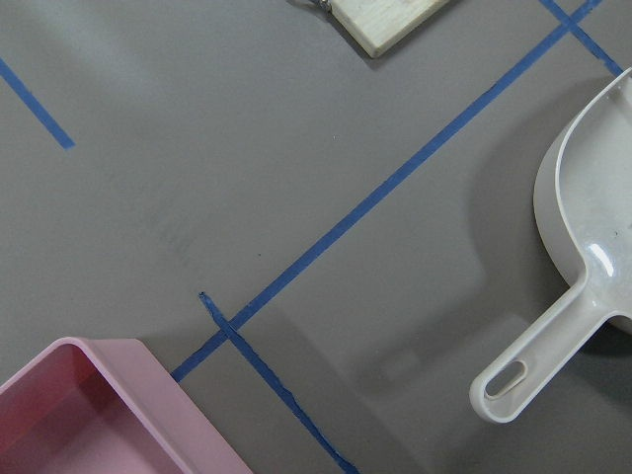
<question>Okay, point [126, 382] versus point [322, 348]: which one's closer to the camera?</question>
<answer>In the depth comparison of point [126, 382] and point [322, 348], the closer one is point [126, 382].</answer>
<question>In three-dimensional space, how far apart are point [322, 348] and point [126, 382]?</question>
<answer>Measured in 3D, the distance from point [322, 348] to point [126, 382] is 0.151 meters.</answer>
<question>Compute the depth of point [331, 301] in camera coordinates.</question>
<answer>The camera sees point [331, 301] at a depth of 0.377 meters.</answer>
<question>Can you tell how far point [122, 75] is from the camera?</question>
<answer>Seen from the camera, point [122, 75] lies at a depth of 0.396 meters.</answer>
